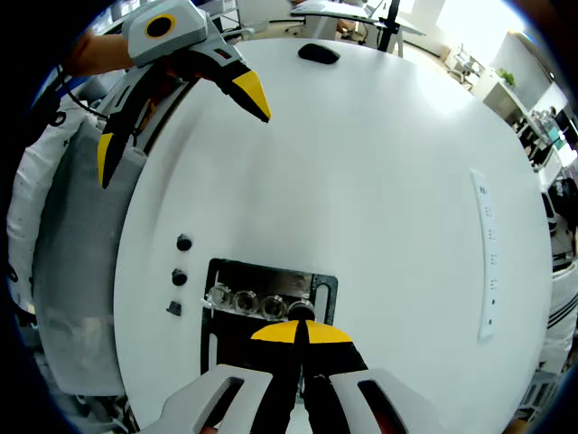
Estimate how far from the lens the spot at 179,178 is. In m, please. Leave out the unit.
0.221

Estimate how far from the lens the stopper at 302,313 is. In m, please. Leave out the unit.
0.124

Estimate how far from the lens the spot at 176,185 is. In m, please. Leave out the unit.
0.219

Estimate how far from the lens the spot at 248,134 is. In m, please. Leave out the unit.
0.238

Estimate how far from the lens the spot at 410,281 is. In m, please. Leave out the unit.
0.190

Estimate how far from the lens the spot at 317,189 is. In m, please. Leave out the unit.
0.216

